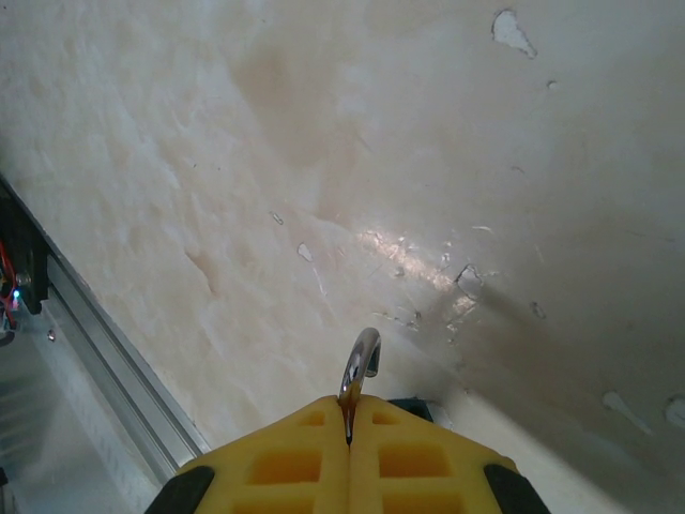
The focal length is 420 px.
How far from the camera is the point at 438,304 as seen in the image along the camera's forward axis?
4.21 inches

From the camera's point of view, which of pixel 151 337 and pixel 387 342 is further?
pixel 151 337

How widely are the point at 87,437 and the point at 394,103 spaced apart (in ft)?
1.16

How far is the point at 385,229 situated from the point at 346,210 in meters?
0.01

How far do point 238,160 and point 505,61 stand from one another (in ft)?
0.31

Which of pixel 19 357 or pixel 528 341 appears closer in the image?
pixel 528 341

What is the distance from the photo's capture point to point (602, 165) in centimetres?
7.9

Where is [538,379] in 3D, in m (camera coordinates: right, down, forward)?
(0.044, 0.026, 0.094)

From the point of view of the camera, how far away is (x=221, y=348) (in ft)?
0.58

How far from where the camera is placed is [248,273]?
0.510 ft

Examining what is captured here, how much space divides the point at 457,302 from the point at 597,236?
3.4cm

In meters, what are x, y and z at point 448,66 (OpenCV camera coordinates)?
(0.024, -0.044, 0.095)

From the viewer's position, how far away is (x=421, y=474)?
0.07 m

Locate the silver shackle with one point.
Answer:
(362,362)

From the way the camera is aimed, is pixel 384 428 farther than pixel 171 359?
No

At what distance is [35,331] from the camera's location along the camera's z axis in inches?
14.53

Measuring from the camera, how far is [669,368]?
0.08m

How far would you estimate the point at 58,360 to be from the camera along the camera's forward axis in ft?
1.11
